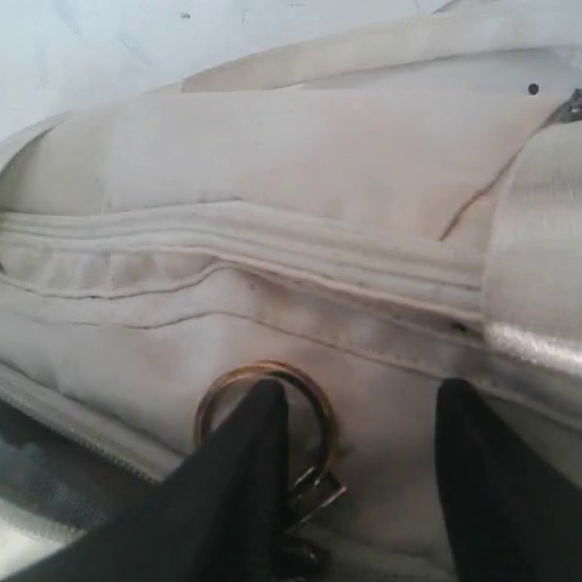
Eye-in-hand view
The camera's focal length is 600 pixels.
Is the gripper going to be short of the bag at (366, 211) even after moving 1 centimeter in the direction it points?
yep

